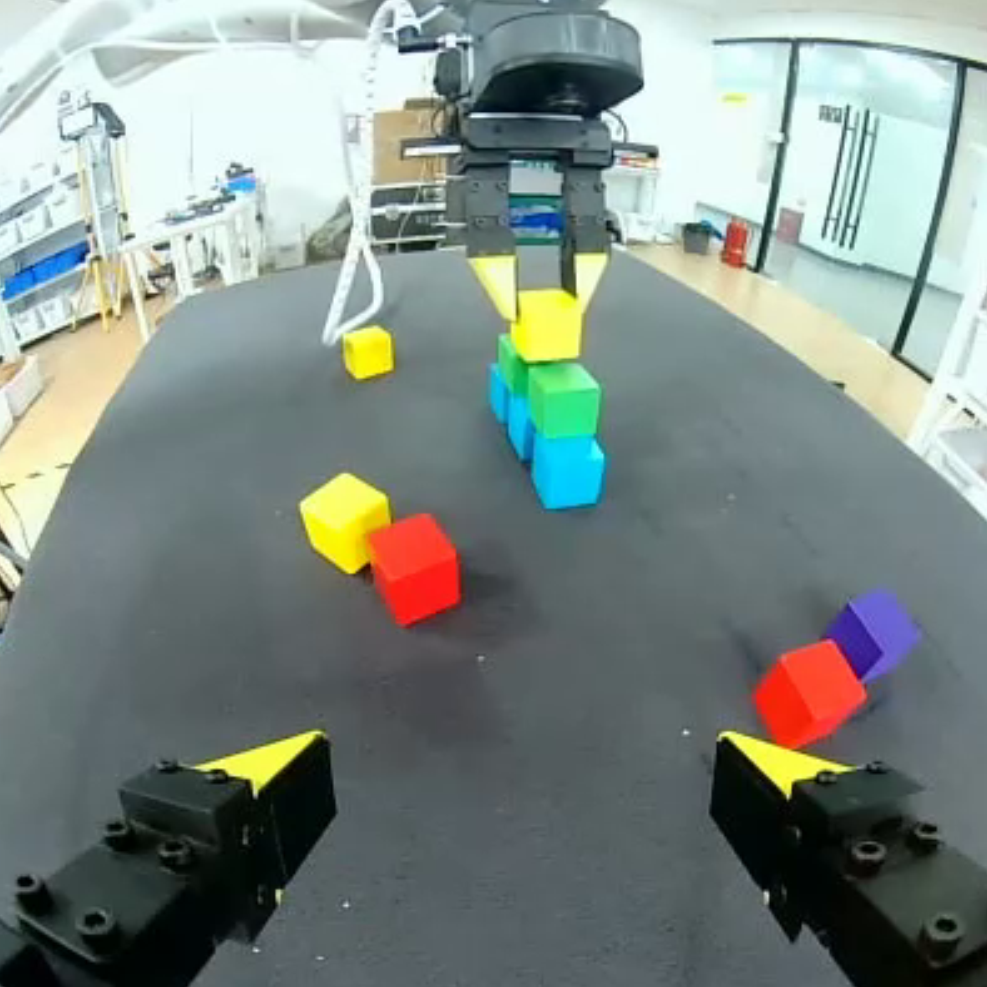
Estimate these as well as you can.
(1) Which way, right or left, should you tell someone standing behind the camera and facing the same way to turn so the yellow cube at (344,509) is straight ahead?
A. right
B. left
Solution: B.
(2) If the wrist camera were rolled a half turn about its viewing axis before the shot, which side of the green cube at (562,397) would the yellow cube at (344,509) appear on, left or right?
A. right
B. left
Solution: A.
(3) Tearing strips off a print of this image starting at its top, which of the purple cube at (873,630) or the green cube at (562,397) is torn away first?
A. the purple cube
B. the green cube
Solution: B.
